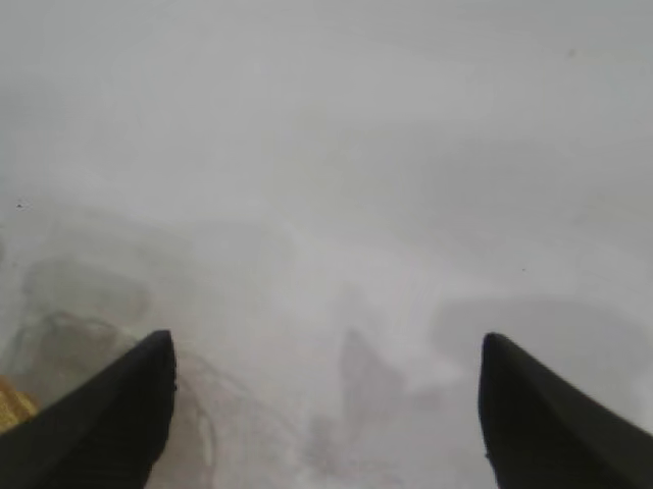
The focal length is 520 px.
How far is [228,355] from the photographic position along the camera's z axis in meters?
0.264

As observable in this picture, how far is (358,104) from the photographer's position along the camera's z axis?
28.5 cm

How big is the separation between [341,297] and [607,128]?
0.142m

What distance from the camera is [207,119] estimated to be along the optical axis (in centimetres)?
32.0

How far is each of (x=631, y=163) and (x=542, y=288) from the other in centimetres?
6.6

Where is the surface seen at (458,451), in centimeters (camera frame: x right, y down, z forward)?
(5.2, 8.9, 21.4)

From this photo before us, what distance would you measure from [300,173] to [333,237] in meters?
0.043

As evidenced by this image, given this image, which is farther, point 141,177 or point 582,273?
point 141,177

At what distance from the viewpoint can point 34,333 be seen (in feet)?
1.025

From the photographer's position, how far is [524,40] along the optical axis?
0.262 metres

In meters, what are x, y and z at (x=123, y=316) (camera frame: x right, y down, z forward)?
(-0.115, 0.046, 0.295)

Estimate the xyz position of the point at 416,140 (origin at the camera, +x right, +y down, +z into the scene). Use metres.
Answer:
(0.044, -0.047, 0.266)

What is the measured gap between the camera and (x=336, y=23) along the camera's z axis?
12.11 inches

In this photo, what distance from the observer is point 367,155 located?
27.3 cm

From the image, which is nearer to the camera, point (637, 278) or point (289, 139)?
point (637, 278)

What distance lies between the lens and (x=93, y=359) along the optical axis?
0.957 ft

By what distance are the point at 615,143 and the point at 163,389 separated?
215 millimetres

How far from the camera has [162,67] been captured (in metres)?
0.348

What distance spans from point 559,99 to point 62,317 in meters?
0.293

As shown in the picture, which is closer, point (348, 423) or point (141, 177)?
point (348, 423)

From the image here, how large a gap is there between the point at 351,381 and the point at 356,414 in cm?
1.4
